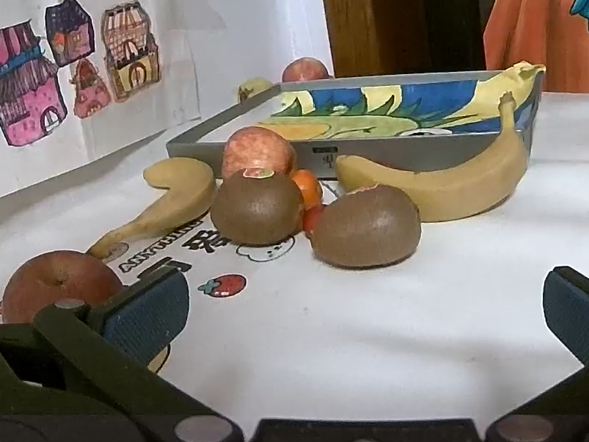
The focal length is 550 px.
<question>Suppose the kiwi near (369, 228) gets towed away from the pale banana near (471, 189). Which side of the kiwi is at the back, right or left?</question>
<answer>Right.</answer>
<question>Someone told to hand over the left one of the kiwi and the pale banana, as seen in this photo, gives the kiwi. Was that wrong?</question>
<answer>No.</answer>
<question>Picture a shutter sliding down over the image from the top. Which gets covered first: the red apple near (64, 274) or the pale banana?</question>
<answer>The pale banana.</answer>
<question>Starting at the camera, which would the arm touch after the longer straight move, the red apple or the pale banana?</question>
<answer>The pale banana.</answer>
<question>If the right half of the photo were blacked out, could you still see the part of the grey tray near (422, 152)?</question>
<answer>No.</answer>
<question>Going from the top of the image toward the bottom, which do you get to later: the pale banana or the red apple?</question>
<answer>The red apple.</answer>
